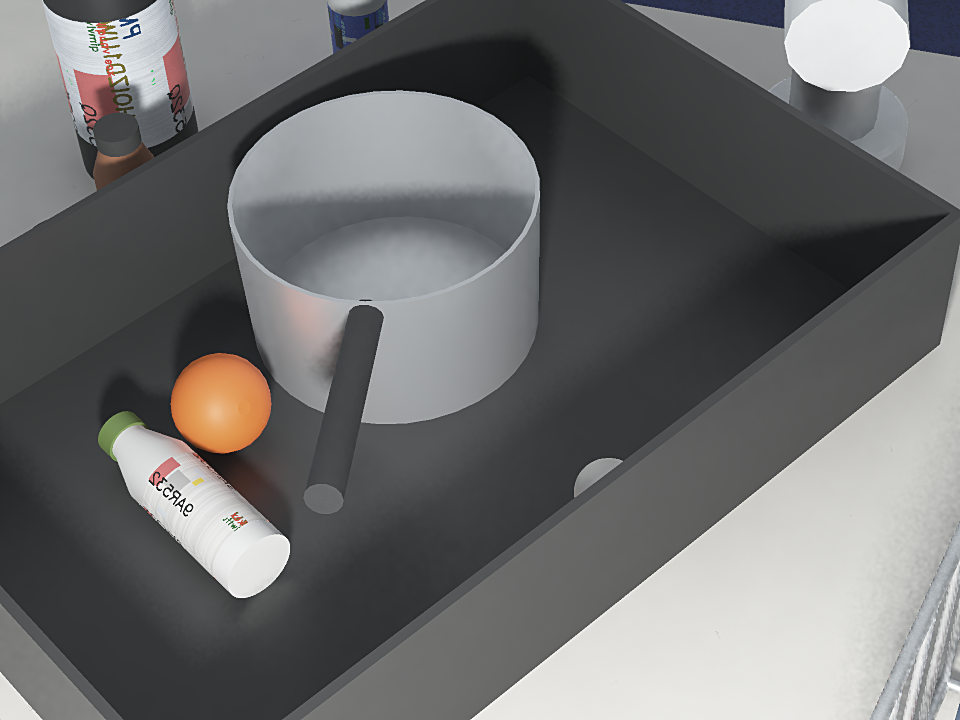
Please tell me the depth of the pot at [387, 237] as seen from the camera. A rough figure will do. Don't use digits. Five feet.
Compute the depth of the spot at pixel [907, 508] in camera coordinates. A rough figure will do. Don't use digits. Four feet.
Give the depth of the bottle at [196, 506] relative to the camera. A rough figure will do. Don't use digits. Four feet.
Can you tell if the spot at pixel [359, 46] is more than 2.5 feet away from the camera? Yes.
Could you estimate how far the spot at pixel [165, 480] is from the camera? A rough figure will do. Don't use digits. Four feet.
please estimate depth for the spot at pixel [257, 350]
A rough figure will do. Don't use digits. Four feet.
